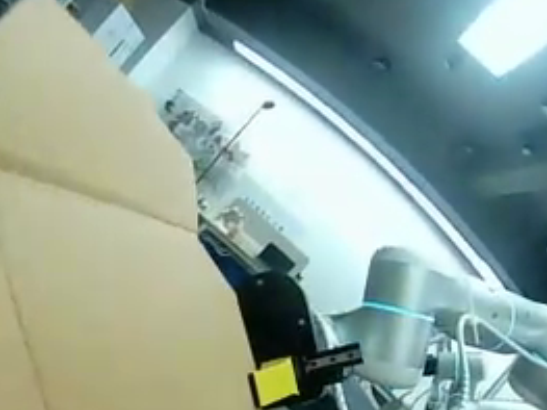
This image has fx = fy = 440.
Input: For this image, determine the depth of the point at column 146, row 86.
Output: 15.7 feet
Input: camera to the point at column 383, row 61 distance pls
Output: 14.6 feet
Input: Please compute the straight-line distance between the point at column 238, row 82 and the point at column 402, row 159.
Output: 6.6 feet
